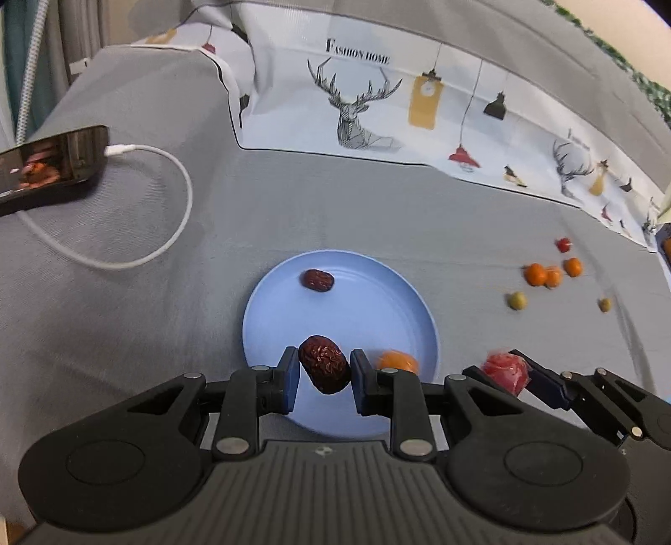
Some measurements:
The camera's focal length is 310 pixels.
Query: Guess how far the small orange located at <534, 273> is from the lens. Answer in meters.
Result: 0.412
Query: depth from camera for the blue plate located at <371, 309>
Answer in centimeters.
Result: 32.9
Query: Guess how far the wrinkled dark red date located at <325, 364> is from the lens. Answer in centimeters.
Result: 13.0
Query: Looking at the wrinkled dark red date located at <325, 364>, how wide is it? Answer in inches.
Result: 0.7
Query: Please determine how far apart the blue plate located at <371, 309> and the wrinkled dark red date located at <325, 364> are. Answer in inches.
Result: 8.1
